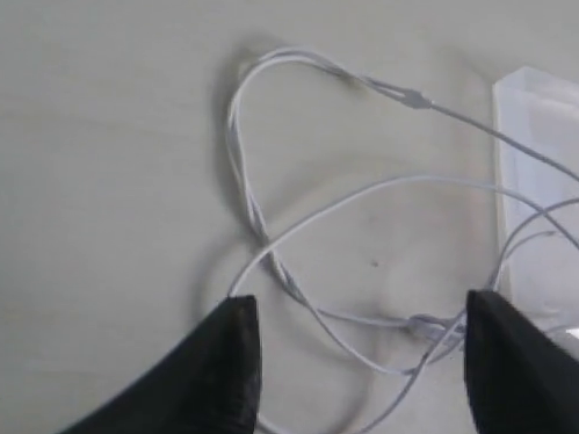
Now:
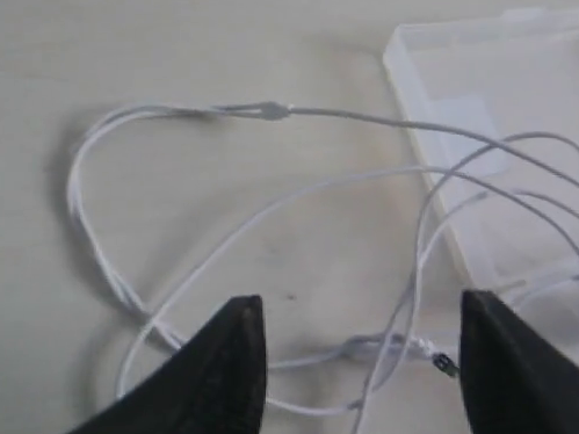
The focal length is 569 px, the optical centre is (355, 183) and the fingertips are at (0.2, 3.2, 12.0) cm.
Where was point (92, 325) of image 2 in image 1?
[217, 231]
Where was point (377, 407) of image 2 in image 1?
[427, 380]
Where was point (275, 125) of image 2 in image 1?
[405, 111]
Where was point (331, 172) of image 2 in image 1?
[432, 168]
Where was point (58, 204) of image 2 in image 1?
[219, 114]
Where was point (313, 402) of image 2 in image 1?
[374, 359]
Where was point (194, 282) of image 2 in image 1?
[308, 224]
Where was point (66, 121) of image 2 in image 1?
[240, 40]
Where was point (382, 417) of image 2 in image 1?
[431, 389]
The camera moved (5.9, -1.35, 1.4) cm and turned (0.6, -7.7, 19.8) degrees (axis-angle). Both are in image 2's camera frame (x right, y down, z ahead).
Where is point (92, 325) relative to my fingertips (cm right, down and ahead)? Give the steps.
Match in image 1: (217, 231)
Lens distortion: small
With the camera's turn undone = (217, 231) rotated by (-0.6, 7.7, -19.8) degrees = (319, 266)
Disparity in x = 319 - 92 = 227 px
Pixels from centre = 319 - 355 = -36 px
Depth = (focal length * move right - pixels from centre * move ahead) / disparity = (569 * 5.9 - (-36) * 1.4) / 227 = (3357.1 - (-50.4)) / 227 = 3407.5 / 227 = 15.0 cm
Right of the camera = (x - centre x) * depth / focal length = (92 - 355) * 15.0 / 569 = -6.9 cm
Down from the camera = (y - centre y) * depth / focal length = (325 - 183) * 15.0 / 569 = 3.7 cm
Offset = (right, down, depth) - fingertips = (-6.9, 3.7, 15.0) - (0.2, 3.2, 12.0) = (-7.1, 0.5, 3.0) cm
Between the fingers? no
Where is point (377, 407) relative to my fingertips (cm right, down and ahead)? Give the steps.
Match in image 1: (427, 380)
Lens distortion: small
With the camera's turn undone = (427, 380) rotated by (-0.6, 7.7, -19.8) degrees = (572, 343)
Disparity in x = 572 - 377 = 195 px
Pixels from centre = 572 - 355 = 217 px
Depth = (focal length * move right - pixels from centre * move ahead) / disparity = (569 * 5.9 - 217 * 1.4) / 195 = (3357.1 - 303.8) / 195 = 3053.3 / 195 = 15.7 cm
Right of the camera = (x - centre x) * depth / focal length = (377 - 355) * 15.7 / 569 = 0.6 cm
Down from the camera = (y - centre y) * depth / focal length = (407 - 183) * 15.7 / 569 = 6.2 cm
Offset = (right, down, depth) - fingertips = (0.6, 6.2, 15.7) - (0.2, 3.2, 12.0) = (0.4, 3.0, 3.7) cm
Between the fingers? no
